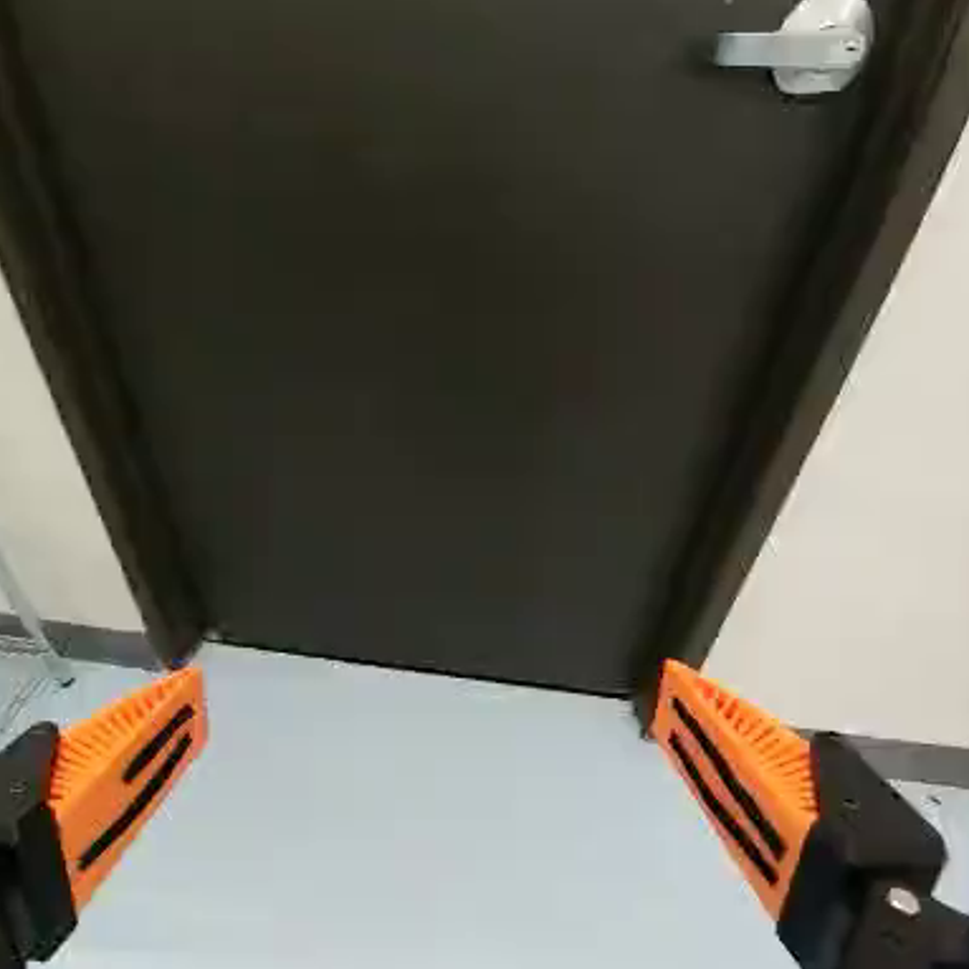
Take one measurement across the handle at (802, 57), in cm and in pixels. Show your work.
Real size ≈ 7.5 cm
Opposite edges: (784, 16), (819, 95)
Size in the image = sqrt((819 - 784)^2 + (95 - 16)^2) = 86 px
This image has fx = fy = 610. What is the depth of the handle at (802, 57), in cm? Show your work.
Depth = focal length * real size / size in the image = 610 * 7.5 / 86 = 53.2 cm
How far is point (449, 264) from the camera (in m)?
0.706
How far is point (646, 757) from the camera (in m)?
1.022
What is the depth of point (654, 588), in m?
0.972
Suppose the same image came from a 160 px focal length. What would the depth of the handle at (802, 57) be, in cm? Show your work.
Depth = focal length * real size / size in the image = 160 * 7.5 / 86 = 14.0 cm
